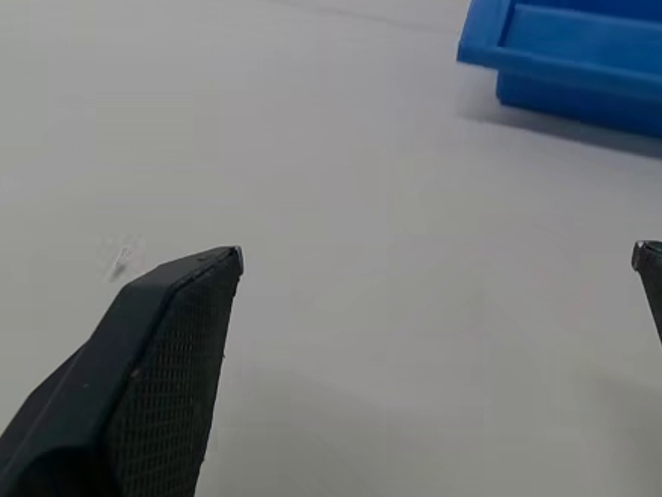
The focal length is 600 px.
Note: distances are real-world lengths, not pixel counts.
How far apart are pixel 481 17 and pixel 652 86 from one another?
0.068m

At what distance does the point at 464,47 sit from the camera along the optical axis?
0.220m

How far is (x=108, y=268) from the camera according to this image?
0.553 ft

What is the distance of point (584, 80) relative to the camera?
0.206 meters

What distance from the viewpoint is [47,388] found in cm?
6.5

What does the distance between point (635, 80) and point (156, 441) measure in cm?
19.7

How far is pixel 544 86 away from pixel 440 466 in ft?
0.540

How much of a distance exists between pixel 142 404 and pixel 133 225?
0.414 ft

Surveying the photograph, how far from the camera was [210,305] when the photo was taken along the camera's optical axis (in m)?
0.088

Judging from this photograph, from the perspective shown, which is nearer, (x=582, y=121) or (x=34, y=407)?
(x=34, y=407)

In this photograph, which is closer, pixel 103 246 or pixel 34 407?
pixel 34 407

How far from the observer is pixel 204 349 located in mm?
85

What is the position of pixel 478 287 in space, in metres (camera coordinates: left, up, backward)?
(-0.039, -0.010, -0.157)

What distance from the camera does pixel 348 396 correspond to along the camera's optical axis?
0.406 ft

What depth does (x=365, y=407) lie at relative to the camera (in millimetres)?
123

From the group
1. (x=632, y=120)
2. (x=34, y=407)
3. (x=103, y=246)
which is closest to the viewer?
(x=34, y=407)

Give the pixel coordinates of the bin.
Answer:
(661, 14)

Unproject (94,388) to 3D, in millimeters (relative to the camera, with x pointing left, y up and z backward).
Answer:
(24, -14, -64)
